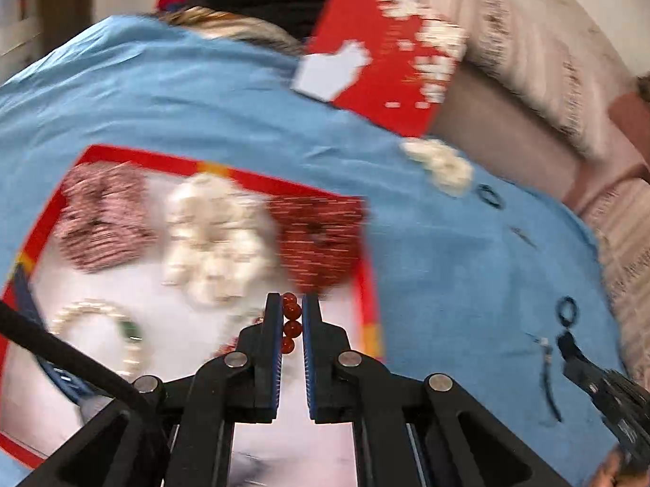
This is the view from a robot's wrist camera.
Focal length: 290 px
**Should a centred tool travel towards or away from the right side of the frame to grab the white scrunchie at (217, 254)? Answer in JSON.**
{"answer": "away from"}

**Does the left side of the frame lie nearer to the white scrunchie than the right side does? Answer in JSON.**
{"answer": "yes"}

